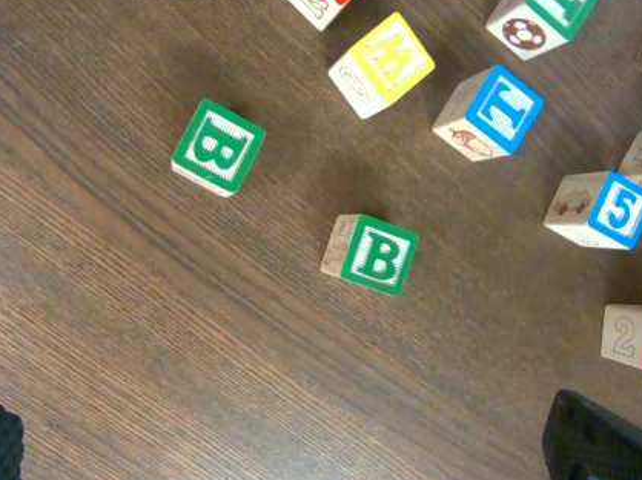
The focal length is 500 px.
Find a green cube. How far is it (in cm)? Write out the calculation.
Location: (221, 141)
Edge pixels: (200, 183), (235, 115)
Size in pixels = √((235 − 200)² + (183 − 115)²) = 76 px
Physical size ≈ 3.2 cm
Distance from the camera = focal length × physical size / size in pixels = 500 × 3.2 / 76 = 21.1 cm
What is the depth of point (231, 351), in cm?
24.3
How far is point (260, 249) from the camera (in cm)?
24.3
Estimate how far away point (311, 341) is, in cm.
25.0
